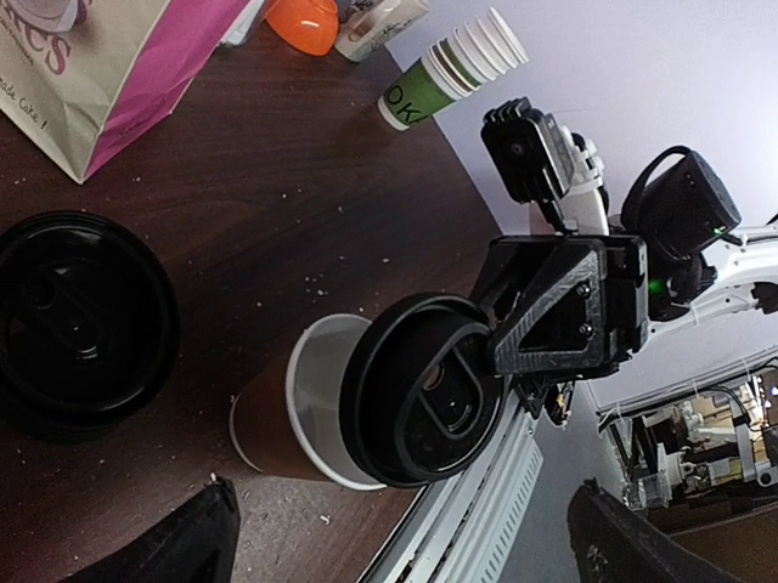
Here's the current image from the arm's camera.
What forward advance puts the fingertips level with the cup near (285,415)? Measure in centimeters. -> 6.6cm
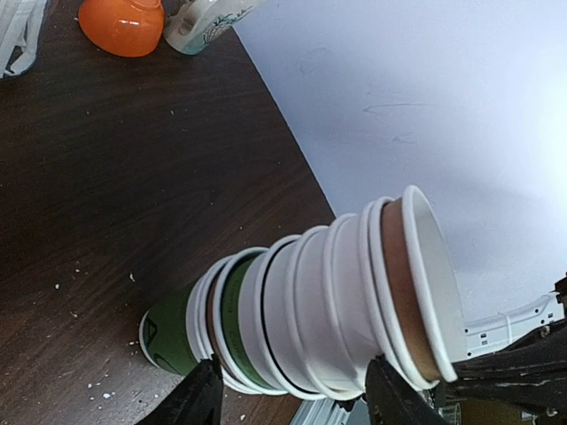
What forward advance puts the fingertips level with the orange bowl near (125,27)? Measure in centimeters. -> 24.6cm
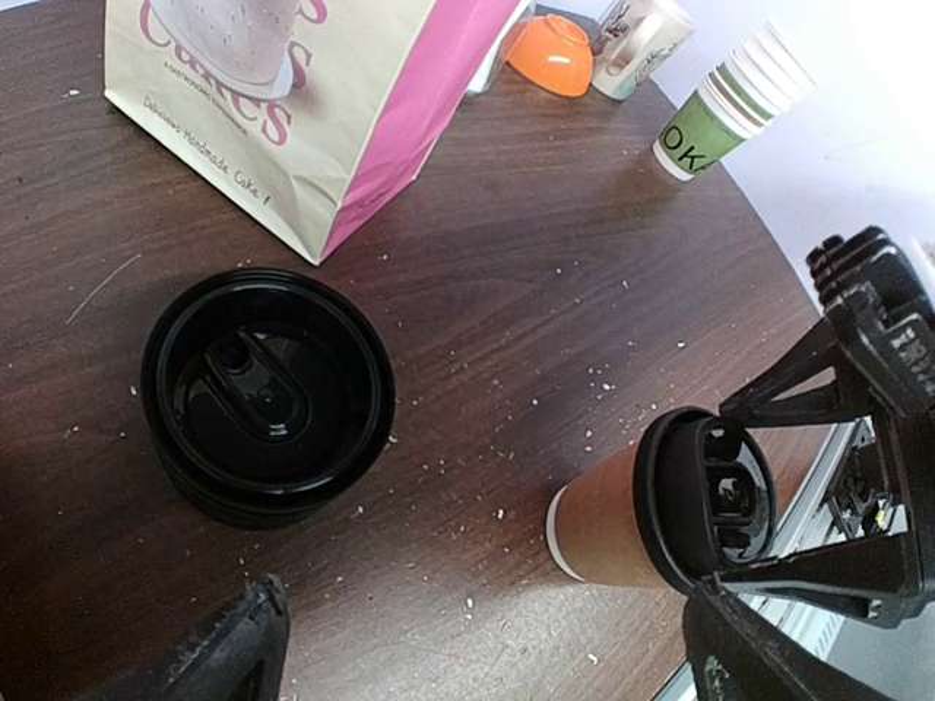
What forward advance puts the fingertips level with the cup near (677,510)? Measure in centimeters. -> 7.2cm
